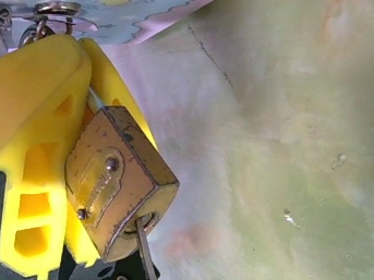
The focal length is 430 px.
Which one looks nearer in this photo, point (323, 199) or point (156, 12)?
point (323, 199)

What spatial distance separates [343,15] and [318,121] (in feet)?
0.071

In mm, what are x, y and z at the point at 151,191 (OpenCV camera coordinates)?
(-8, 11, 88)

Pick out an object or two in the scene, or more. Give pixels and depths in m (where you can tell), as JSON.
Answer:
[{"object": "key", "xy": [150, 267]}, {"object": "padlock", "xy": [117, 183], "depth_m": 0.094}]

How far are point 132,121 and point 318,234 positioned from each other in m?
0.050

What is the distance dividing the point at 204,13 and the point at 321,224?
0.078 m

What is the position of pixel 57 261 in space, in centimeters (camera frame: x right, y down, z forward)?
(-3.7, 3.5, 11.6)

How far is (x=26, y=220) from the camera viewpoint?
10.4 cm

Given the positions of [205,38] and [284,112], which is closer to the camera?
[284,112]

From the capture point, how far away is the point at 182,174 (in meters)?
0.182

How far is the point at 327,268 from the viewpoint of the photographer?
3.74 inches

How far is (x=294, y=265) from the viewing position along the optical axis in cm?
10.7

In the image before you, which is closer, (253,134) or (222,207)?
(253,134)

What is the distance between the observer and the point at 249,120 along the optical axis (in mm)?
121

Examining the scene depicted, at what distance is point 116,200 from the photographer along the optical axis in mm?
94

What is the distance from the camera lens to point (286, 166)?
106mm

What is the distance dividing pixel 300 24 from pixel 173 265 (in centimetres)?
15.2

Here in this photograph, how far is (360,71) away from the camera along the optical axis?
0.079 m
